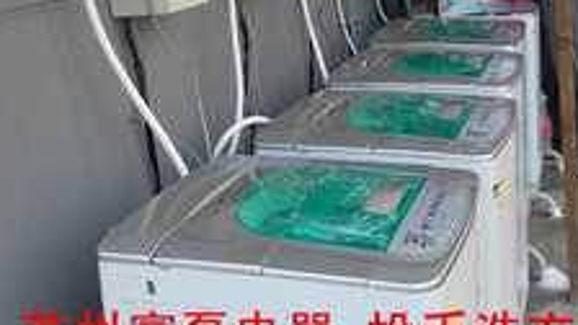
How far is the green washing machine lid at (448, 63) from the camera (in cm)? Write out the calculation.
Edges: (396, 61), (486, 65)
Actual span ≈ 29.3 cm
Span in pixels = sqrt((486 - 396)^2 + (65 - 61)^2) = 90 px
Focal length ≈ 840 px
Distance from the camera = focal length * actual span / span in pixels = 840 * 29.3 / 90 = 273.5 cm
